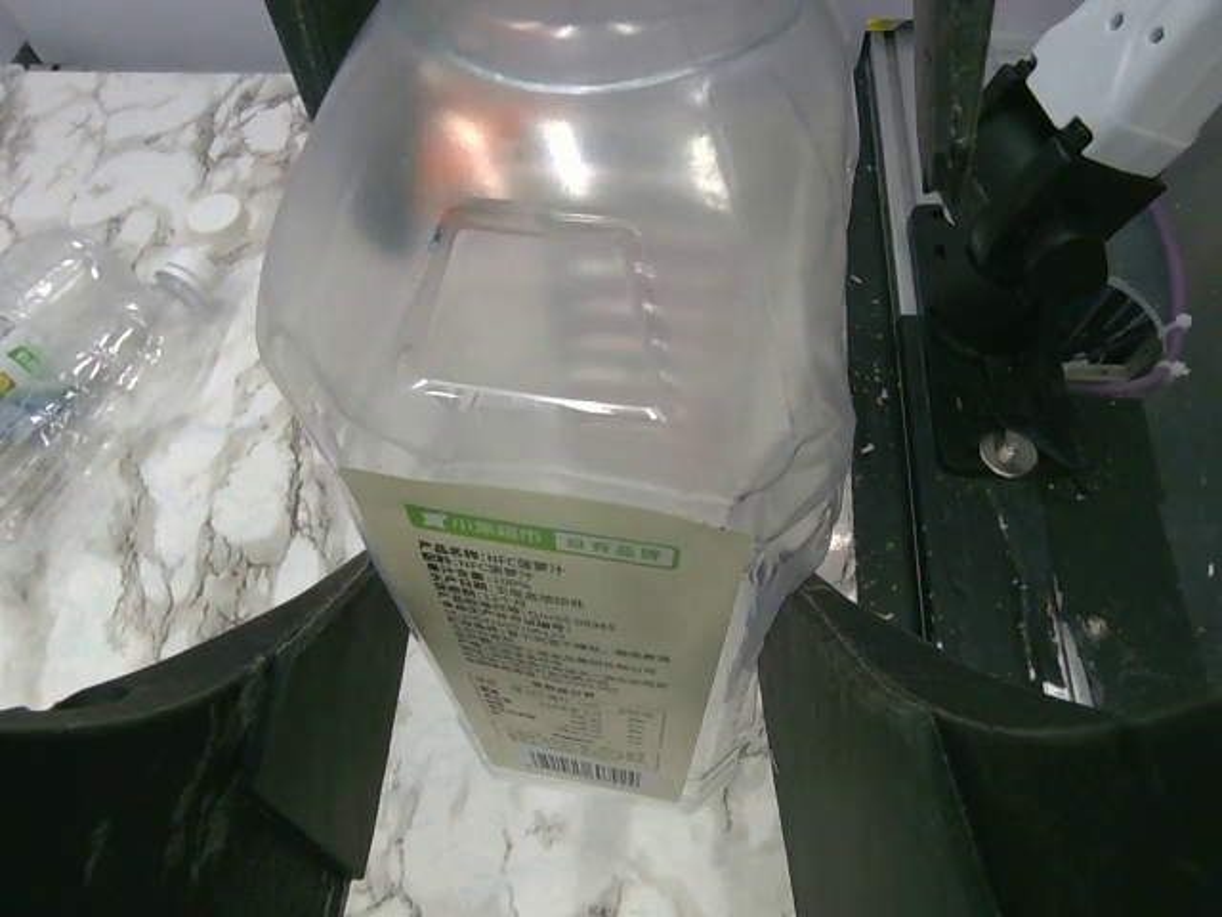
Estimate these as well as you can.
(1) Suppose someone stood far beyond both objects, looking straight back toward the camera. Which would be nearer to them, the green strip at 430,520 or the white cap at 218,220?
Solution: the white cap
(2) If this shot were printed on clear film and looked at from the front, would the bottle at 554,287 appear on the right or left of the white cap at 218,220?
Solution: right
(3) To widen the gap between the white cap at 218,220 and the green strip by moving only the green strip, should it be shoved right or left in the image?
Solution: right
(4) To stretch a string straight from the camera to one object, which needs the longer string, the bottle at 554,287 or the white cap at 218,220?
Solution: the white cap
